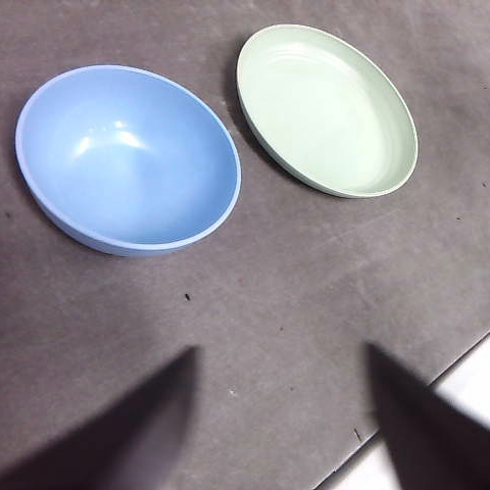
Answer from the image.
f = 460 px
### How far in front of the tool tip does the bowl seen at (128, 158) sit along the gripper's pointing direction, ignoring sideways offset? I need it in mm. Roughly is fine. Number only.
235

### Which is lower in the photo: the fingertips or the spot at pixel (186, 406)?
the spot at pixel (186, 406)

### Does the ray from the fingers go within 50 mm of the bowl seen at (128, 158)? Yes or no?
no

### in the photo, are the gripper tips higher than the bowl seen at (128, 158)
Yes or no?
no

